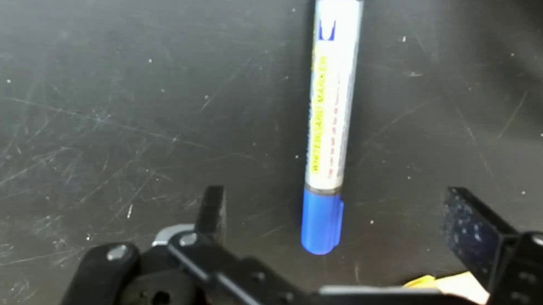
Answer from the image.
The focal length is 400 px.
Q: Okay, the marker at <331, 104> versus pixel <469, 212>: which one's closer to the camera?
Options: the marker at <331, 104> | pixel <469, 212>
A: pixel <469, 212>
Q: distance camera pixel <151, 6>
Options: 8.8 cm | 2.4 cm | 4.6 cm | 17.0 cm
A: 17.0 cm
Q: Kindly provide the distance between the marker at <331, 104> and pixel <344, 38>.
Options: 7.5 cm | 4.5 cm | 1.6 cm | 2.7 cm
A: 2.7 cm
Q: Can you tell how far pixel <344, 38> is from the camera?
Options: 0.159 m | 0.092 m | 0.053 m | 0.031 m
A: 0.159 m
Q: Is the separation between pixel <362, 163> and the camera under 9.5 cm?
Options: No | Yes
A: No
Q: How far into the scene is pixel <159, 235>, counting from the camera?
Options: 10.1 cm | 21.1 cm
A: 21.1 cm
